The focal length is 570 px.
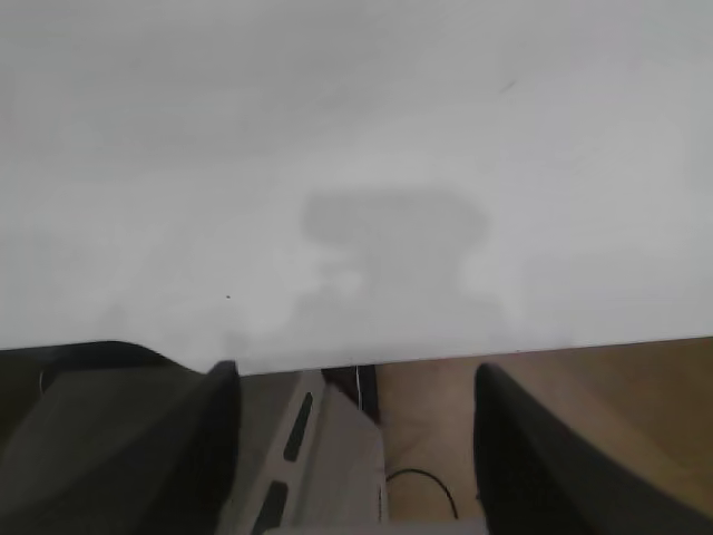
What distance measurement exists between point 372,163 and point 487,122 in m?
0.057

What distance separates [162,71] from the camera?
274 millimetres

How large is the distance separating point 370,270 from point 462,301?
48mm

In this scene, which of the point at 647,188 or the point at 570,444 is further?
the point at 647,188

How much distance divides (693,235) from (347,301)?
168mm

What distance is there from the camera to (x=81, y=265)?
0.951 ft

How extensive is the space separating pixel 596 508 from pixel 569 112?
23.0 centimetres

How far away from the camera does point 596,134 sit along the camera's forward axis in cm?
26.9

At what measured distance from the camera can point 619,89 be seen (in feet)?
0.873

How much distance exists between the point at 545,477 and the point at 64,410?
292 millimetres

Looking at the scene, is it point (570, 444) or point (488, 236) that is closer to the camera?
point (570, 444)

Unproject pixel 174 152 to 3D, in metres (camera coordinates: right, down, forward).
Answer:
(-0.090, -0.050, 0.279)

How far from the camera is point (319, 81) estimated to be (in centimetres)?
27.1

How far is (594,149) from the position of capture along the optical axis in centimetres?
27.0

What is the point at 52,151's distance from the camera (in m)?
0.282

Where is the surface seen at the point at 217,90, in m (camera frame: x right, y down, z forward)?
(-0.068, -0.079, 0.274)

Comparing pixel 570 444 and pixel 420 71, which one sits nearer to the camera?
pixel 570 444

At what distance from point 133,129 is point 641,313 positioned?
0.262 metres

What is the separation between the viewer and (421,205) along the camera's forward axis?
277 mm

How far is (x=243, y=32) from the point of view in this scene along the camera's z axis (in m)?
0.270

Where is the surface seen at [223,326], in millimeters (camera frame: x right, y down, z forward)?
(-69, 36, 289)
